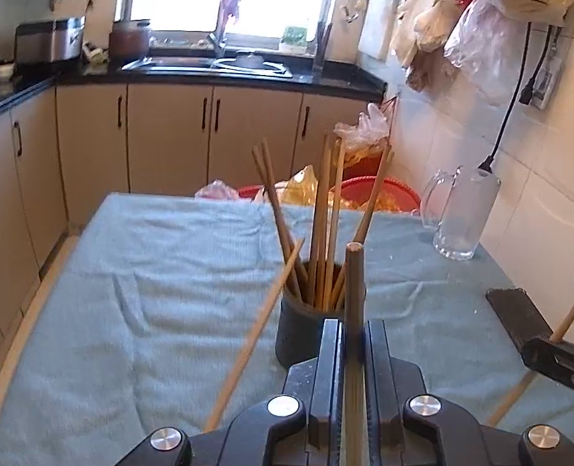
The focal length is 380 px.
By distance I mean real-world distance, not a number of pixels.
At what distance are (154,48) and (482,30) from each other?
1677 millimetres

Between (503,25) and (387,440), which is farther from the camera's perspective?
(503,25)

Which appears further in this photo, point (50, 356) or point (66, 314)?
point (66, 314)

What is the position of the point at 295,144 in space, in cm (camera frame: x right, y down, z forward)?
(3.0, -37.1, 158.3)

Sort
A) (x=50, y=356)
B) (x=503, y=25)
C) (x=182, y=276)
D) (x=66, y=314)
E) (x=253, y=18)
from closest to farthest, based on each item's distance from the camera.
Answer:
1. (x=50, y=356)
2. (x=66, y=314)
3. (x=182, y=276)
4. (x=503, y=25)
5. (x=253, y=18)

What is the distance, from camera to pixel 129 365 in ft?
1.176

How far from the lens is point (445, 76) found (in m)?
1.001

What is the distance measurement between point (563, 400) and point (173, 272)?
0.536 meters

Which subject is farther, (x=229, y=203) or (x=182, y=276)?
(x=229, y=203)

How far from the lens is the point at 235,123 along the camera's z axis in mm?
1512

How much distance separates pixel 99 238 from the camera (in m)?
0.534

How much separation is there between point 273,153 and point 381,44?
0.678m

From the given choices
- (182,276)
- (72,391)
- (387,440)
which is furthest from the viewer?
(182,276)

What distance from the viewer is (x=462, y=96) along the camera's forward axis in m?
0.915

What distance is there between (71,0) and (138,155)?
1075 mm

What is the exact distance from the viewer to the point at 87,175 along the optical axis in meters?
1.560

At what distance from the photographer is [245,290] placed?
0.487 m

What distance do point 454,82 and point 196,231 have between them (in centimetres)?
82.7

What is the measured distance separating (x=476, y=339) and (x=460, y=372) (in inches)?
2.79

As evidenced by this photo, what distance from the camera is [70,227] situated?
1.686 meters

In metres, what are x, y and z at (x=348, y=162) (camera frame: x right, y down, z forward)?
(0.223, -0.264, 1.386)

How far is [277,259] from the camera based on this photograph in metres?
0.552

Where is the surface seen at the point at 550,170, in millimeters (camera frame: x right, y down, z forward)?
(503, -125, 601)
